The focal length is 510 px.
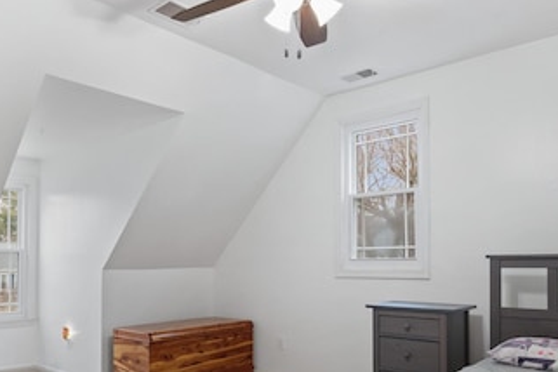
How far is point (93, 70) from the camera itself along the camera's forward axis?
131 inches

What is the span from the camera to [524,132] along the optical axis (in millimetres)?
3789

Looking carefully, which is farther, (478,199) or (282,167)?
(282,167)

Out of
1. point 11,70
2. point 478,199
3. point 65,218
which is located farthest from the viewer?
point 65,218

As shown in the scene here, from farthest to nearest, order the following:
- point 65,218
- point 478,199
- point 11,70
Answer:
point 65,218 > point 478,199 > point 11,70

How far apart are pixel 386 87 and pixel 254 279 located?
2.17m

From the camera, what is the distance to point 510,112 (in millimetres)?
3866

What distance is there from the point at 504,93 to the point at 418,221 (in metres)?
1.09

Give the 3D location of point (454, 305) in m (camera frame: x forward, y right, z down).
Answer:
(3.73, 1.26, 0.87)

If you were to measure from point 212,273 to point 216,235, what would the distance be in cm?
57

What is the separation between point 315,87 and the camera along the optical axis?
463cm

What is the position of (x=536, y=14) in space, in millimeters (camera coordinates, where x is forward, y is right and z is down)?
(3412, 1536, -1004)

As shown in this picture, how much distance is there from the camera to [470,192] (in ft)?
13.0

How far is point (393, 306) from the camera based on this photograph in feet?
11.4

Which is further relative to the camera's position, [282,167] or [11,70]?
[282,167]

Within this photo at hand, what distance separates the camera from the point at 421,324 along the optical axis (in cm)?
334

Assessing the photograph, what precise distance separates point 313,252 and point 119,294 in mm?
1859

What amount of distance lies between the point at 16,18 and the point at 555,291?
3472 millimetres

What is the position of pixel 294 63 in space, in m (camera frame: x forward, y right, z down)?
(4.06, 0.10, -0.90)

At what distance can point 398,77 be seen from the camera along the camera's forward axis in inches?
174

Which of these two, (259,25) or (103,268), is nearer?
(259,25)

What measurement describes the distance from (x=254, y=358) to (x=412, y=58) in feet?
10.1

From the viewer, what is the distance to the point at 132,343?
4.13m
